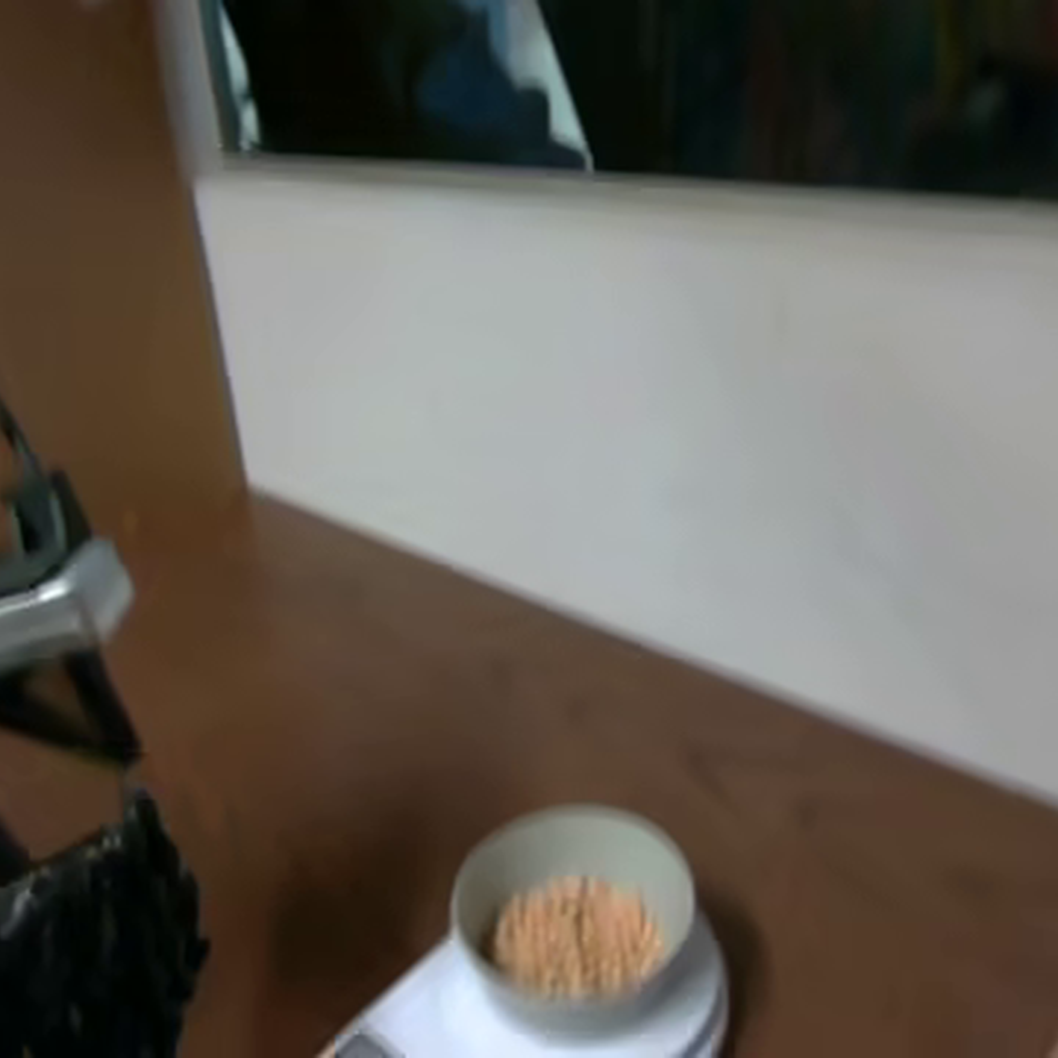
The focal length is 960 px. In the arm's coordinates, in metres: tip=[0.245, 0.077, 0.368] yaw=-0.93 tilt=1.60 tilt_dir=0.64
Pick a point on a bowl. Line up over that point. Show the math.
Bowl: pixel (574, 927)
Where the gripper would land: below the image
Offset right in the image ≈ -0.029 m
Offset up in the image ≈ 0.296 m
Image right, in the arm's axes = (cos(yaw), sin(yaw)) = (cos(-0.93), sin(-0.93)) = (0.598, -0.802)
Image up, in the arm's axes = (-sin(yaw), cos(yaw)) = (0.802, 0.598)
Move = offset right × image right + offset up × image up = -0.029 × (0.598, -0.802) + 0.296 × (0.802, 0.598) = (0.220, 0.200) m
Goal = tip + move = (0.245, 0.077) + (0.220, 0.200) = (0.465, 0.277) m
Length of the move = √(0.220² + 0.200²) = 0.297 m
Lined up already (within 0.02 m)? 0.297 ≥ 0.02, so no
